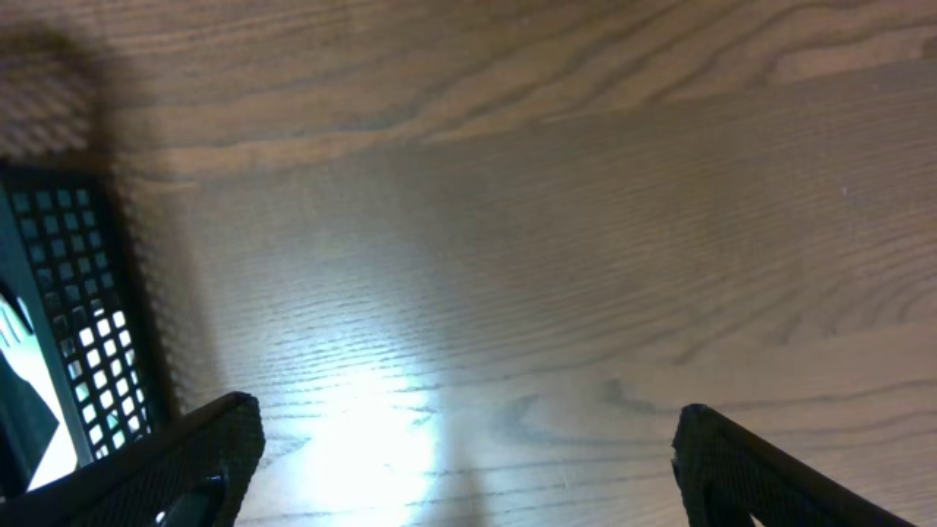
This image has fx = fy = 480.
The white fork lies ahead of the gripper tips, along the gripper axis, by 16.0 cm.
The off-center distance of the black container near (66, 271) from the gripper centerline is 20.6 cm to the left.
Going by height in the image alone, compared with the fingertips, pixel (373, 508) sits lower.
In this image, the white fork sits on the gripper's left.
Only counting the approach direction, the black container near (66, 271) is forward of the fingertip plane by 14.5 cm.
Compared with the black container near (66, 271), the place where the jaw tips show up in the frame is lower.
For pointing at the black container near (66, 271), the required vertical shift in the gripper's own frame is down.
